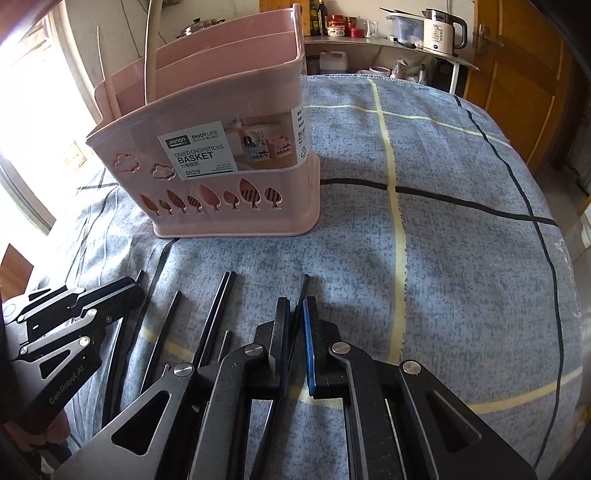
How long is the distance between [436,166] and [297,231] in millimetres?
148

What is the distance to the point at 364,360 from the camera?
7.1 centimetres

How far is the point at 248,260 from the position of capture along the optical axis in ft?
0.483

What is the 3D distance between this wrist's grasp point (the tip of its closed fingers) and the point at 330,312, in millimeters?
21

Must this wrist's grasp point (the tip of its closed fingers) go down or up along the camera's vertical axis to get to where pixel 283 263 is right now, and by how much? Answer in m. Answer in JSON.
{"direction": "up", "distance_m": 0.027}

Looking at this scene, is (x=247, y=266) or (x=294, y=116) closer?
(x=294, y=116)

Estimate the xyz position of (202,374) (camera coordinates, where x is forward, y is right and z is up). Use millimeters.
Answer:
(69, -33, -46)

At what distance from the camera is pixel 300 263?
141mm

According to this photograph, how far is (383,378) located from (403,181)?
15.5 centimetres

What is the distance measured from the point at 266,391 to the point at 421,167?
20.5 cm

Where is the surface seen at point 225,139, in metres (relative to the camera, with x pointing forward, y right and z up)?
(0.098, -0.033, 0.053)

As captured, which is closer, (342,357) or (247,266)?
(342,357)

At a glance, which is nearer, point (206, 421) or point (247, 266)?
point (206, 421)

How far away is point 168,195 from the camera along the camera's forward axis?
136 mm

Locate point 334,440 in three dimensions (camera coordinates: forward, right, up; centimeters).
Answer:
(8.3, 2.1, -9.8)

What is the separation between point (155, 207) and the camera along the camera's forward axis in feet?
0.488

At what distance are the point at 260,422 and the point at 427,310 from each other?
11.1 centimetres

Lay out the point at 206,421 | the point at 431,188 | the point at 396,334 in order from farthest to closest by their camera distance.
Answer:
1. the point at 431,188
2. the point at 396,334
3. the point at 206,421

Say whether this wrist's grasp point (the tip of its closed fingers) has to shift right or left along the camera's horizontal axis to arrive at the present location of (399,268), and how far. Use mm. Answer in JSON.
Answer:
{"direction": "right", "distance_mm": 63}

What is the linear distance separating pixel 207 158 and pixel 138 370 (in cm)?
14.6

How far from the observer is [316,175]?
0.172 meters

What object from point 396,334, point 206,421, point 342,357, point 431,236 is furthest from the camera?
point 431,236

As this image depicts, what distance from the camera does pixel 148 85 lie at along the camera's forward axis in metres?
0.096

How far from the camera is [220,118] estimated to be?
0.287ft

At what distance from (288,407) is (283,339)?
0.152 ft

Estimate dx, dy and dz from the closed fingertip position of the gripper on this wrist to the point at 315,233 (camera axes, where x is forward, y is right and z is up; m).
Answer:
(0.023, 0.013, 0.046)

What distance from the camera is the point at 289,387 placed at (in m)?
0.103
